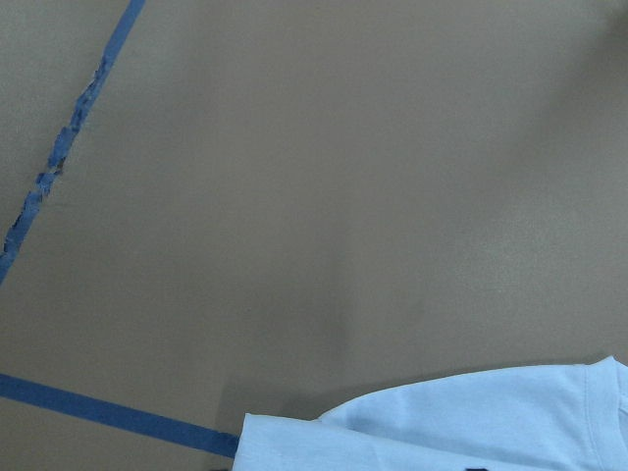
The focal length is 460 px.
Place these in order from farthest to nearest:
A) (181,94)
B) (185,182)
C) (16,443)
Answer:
1. (181,94)
2. (185,182)
3. (16,443)

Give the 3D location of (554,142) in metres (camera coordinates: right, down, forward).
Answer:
(0.156, -0.062, 0.297)

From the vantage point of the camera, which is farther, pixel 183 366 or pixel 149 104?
pixel 149 104

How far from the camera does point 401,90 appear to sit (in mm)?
303

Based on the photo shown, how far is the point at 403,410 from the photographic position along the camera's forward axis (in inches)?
8.97

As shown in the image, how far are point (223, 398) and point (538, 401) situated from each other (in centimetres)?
16.1

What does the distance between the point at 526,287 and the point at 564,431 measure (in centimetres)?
7.6

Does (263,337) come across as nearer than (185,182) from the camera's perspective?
Yes

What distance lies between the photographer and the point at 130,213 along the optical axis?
25.9 centimetres

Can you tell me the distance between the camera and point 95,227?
10.00 inches

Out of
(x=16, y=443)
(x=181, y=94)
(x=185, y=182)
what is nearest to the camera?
(x=16, y=443)

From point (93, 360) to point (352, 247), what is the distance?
148 mm

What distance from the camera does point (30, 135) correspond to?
0.891 ft

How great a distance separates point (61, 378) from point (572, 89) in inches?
14.15

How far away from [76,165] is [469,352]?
0.247 meters

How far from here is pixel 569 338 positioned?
25.2 centimetres

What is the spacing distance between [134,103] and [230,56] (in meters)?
0.069

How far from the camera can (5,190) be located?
258 millimetres

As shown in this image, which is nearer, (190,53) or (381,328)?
(381,328)

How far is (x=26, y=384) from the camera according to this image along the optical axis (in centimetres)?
22.3

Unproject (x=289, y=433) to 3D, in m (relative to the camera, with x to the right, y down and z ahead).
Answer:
(-0.011, 0.091, 0.212)

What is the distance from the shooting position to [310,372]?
235 mm

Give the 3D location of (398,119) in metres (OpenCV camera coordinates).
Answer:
(0.054, -0.077, 0.294)
